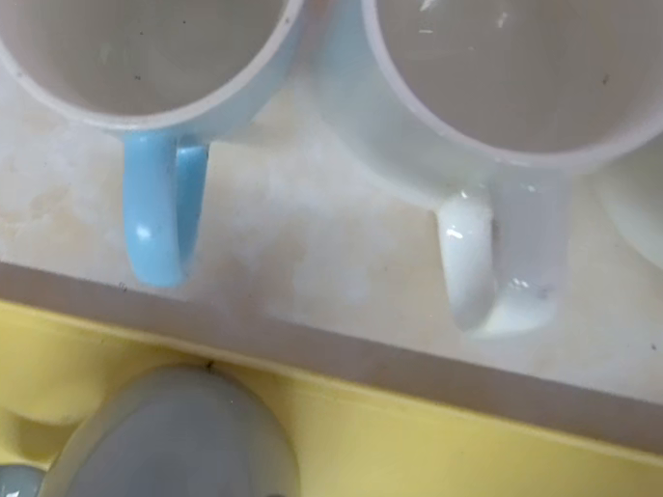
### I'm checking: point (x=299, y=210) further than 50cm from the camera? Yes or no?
no

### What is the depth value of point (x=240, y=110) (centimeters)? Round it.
about 15cm

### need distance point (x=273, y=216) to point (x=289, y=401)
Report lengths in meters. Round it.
about 0.06m

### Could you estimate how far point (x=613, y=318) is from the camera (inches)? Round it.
about 10in

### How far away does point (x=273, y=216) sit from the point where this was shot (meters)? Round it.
about 0.24m

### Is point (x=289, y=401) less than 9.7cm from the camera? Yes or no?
no

